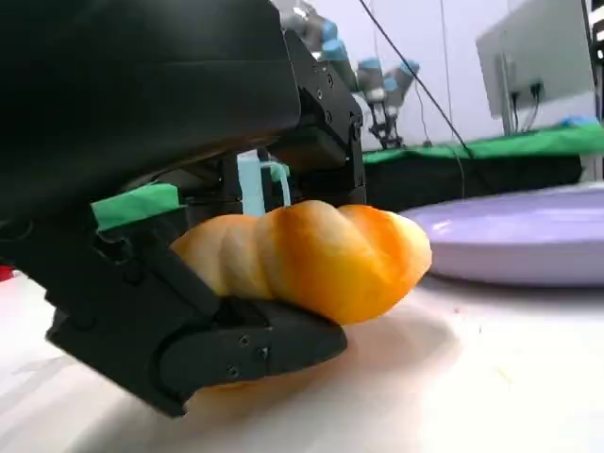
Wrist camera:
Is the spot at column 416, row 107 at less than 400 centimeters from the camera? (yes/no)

yes

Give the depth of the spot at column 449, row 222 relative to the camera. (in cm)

around 31.0 centimeters

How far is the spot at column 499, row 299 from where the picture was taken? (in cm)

around 17.3 centimeters

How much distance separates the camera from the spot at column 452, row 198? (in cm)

around 86.6 centimeters

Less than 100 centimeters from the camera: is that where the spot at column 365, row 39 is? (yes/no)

no

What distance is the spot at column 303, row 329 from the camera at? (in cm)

around 10.3 centimeters

